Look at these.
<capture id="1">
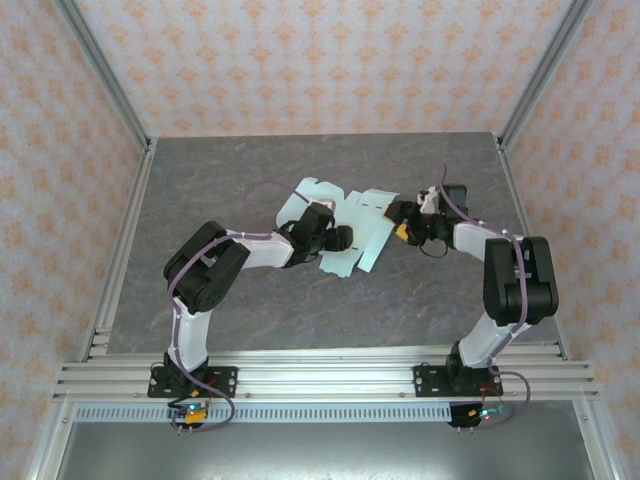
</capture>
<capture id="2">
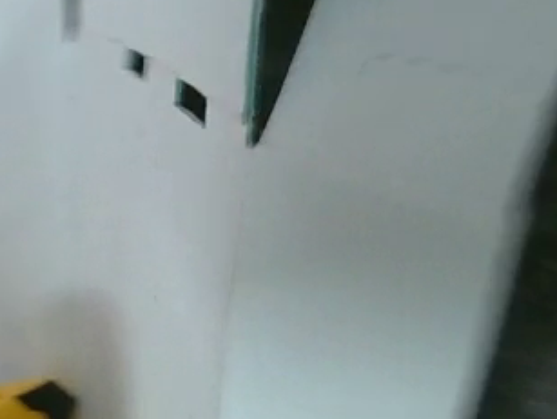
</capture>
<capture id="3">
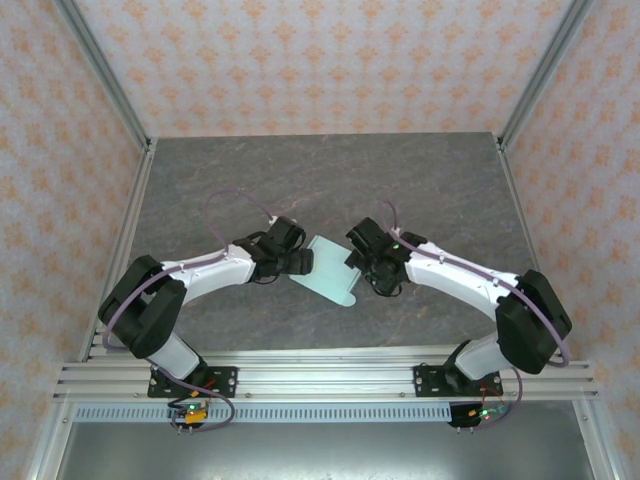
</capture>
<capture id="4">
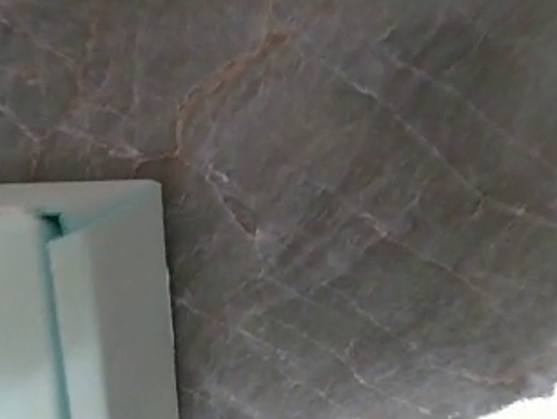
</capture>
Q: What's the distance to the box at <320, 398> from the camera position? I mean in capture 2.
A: ~149 millimeters.
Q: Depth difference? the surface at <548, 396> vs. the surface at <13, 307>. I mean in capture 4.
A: ~36 millimeters.
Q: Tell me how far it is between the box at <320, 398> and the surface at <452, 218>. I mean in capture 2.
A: ~48 millimeters.
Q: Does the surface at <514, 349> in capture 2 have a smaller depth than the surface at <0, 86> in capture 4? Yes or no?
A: Yes.
